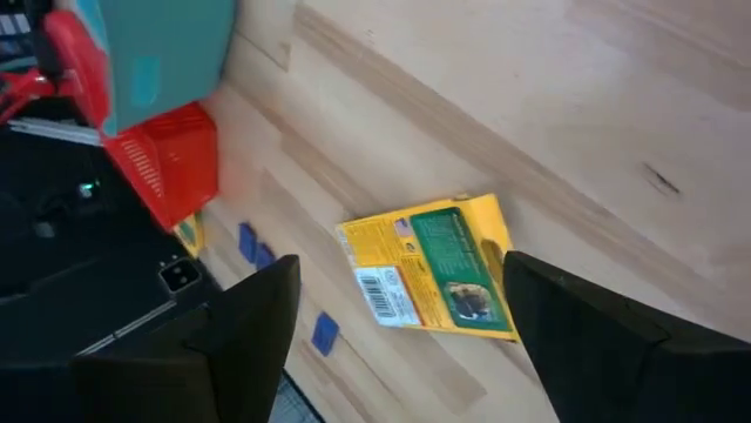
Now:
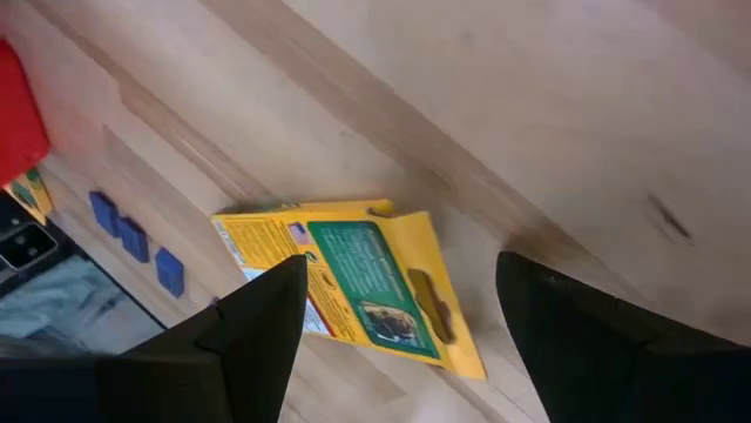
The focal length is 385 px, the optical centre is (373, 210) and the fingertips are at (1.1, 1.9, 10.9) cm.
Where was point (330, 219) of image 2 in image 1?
[426, 210]
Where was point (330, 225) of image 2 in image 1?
[425, 215]
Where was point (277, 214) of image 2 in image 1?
[387, 214]
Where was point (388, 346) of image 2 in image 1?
[468, 325]
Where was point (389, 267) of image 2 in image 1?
[468, 244]
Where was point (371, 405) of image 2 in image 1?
[454, 414]
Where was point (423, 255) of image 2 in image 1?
[491, 227]
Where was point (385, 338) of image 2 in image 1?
[465, 318]
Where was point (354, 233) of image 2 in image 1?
[443, 219]
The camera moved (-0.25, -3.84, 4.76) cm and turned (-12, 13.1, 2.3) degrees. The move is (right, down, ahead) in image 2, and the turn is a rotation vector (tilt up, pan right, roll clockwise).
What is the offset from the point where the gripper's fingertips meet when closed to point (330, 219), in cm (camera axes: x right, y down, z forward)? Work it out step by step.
Match in image 1: (426, 210)
Lens distortion: small
Corrected for the turn = (426, 210) rotated by (12, -13.1, -2.3) degrees = (336, 128)
Shift in y = 128 − 219 = -91 px
Pixels from centre = 128 − 210 = -82 px
Depth = (focal length × move down − pixels from centre × move ahead) ÷ shift = (385 × (-3.84) − (-82) × 4.76) ÷ (-91) = (-1478.4 − (-390.32)) ÷ (-91) = -1088.08 ÷ (-91) = 12.0 cm
Right of the camera = (x − centre x) × depth ÷ focal length = (330 − 373) × 12.0 ÷ 385 = -1.3 cm
Down from the camera = (y − centre y) × depth ÷ focal length = (219 − 210) × 12.0 ÷ 385 = 0.3 cm
Offset = (right, down, depth) − fingertips = (-1.3, 0.3, 12.0) − (1.1, 1.9, 10.9) = (-2.4, -1.6, 1.1) cm
Is that point where the fingertips would close? no
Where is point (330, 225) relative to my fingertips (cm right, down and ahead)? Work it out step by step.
Match in image 1: (425, 215)
Lens distortion: small
Corrected for the turn = (425, 215) rotated by (12, -13.1, -2.3) degrees = (335, 133)
Shift in y = 133 − 225 = -92 px
Pixels from centre = 133 − 210 = -77 px
Depth = (focal length × move down − pixels from centre × move ahead) ÷ shift = (385 × (-3.84) − (-77) × 4.76) ÷ (-92) = (-1478.4 − (-366.52)) ÷ (-92) = -1111.88 ÷ (-92) = 12.1 cm
Right of the camera = (x − centre x) × depth ÷ focal length = (330 − 373) × 12.1 ÷ 385 = -1.4 cm
Down from the camera = (y − centre y) × depth ÷ focal length = (225 − 210) × 12.1 ÷ 385 = 0.5 cm
Offset = (right, down, depth) − fingertips = (-1.4, 0.5, 12.1) − (1.1, 1.9, 10.9) = (-2.5, -1.4, 1.2) cm
Is that point where the fingertips would close? no
